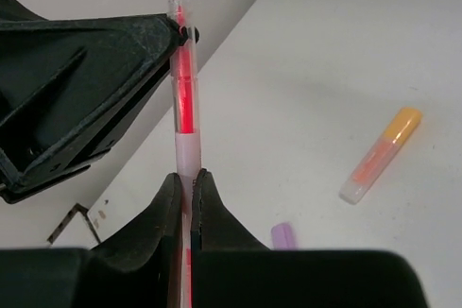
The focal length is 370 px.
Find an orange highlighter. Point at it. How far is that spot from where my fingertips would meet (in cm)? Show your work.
Where the fingertips would meet: at (192, 180), depth ≈ 14.9 cm
Orange highlighter: at (408, 117), depth ≈ 38.9 cm
Forward = object depth - fingertip depth = 38.9 - 14.9 = 24.0 cm
Right of the fingertips ≈ 21.8 cm
Down from the fingertips ≈ -3.4 cm
Straight-line distance = sqrt(forward^2 + right^2 + down^2) = sqrt(24.0^2 + 21.8^2 + (-3.4)^2) = 32.6 cm
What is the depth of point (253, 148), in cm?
52.6
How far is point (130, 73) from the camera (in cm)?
13.4
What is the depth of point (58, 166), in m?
0.150
